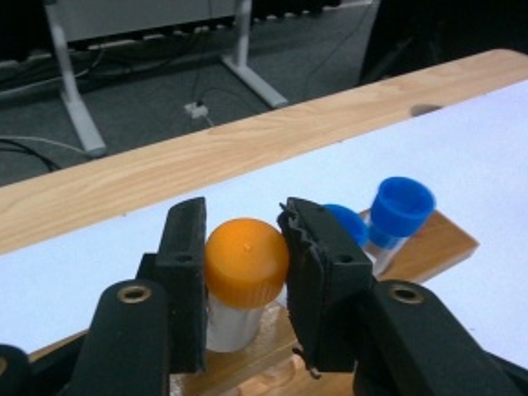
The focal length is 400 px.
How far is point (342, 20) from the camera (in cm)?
226.8
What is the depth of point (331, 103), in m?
0.43
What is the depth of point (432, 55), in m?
1.34
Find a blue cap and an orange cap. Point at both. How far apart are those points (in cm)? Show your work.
Blue cap: at (402, 205), depth ≈ 11.4 cm
Orange cap: at (247, 252), depth ≈ 9.0 cm
Offset across the image ≈ 4.9 cm
Depth offset = 11.4 − 9.0 = 2.4 cm
Straight-line distance = √(offset across the image² + depth offset²) = √(4.9² + 2.4²) = 5.5 cm
